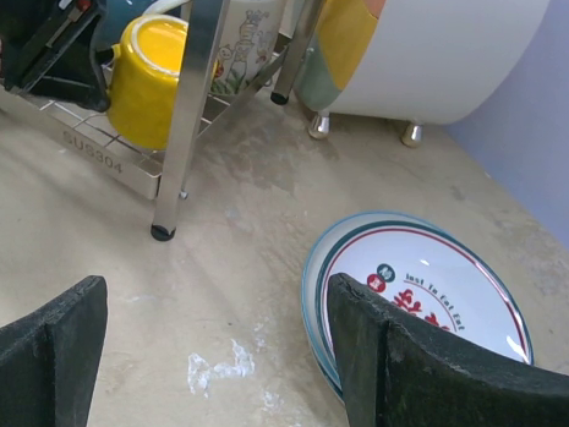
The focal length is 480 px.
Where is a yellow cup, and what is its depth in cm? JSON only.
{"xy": [149, 51], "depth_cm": 39.4}
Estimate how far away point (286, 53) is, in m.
0.551
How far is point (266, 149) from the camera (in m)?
0.552
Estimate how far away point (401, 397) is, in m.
0.091
